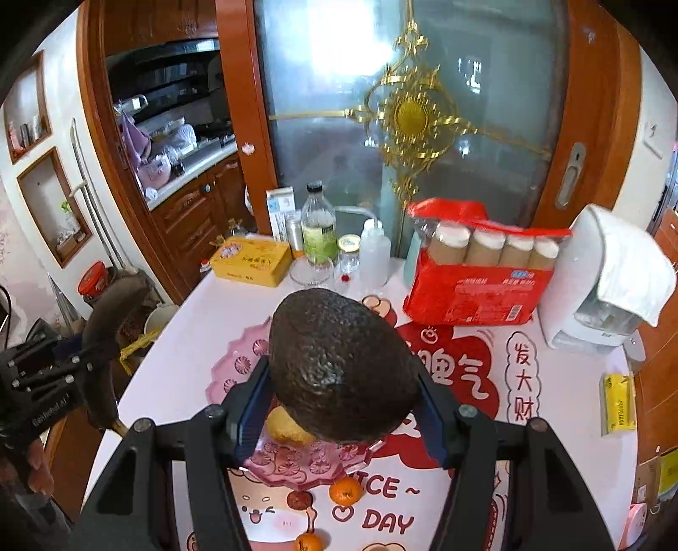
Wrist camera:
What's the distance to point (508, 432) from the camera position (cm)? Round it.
Roughly 6 centimetres from the viewpoint.
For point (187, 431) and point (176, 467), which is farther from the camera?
I think point (176, 467).
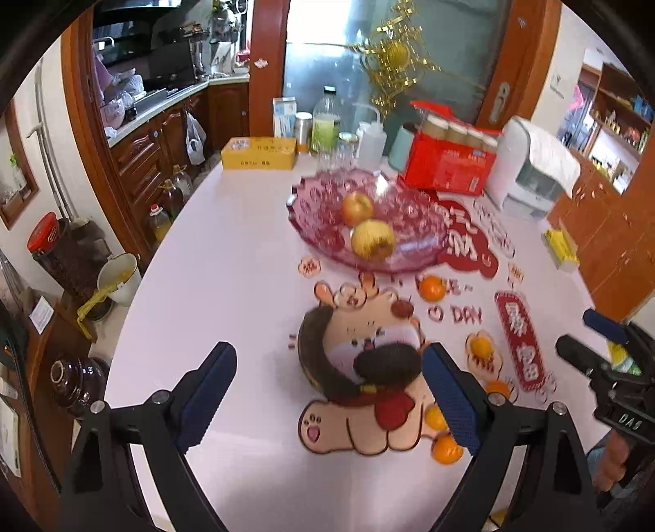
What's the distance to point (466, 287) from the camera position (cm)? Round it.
Roughly 42 centimetres from the viewpoint.
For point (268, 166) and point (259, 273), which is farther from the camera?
I think point (268, 166).
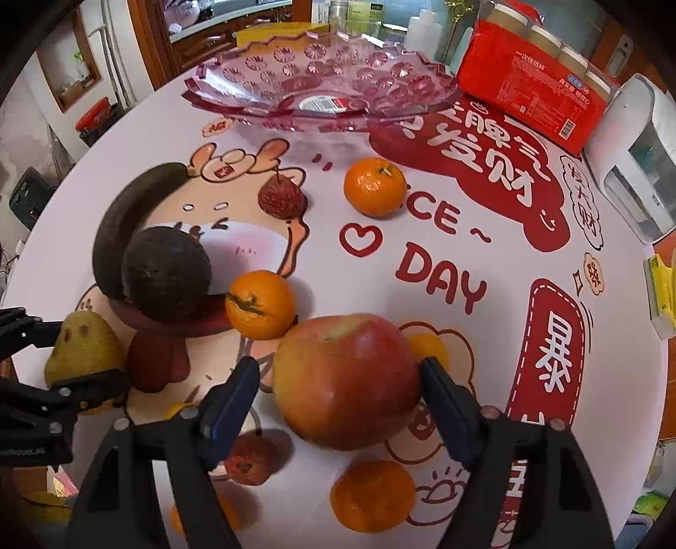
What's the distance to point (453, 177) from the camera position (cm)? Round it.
Roughly 21 centimetres from the viewpoint.
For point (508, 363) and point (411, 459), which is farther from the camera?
I think point (508, 363).
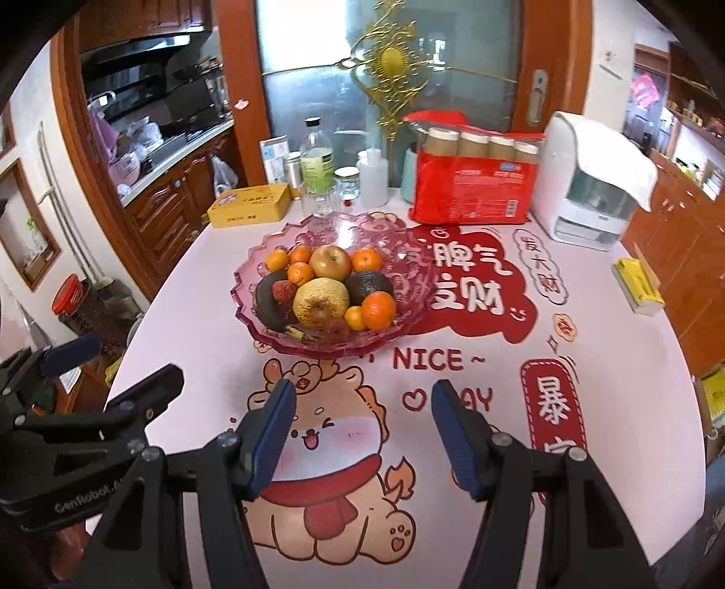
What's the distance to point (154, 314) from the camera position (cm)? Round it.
Roughly 41 centimetres from the viewpoint.
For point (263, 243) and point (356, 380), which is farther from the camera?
I think point (263, 243).
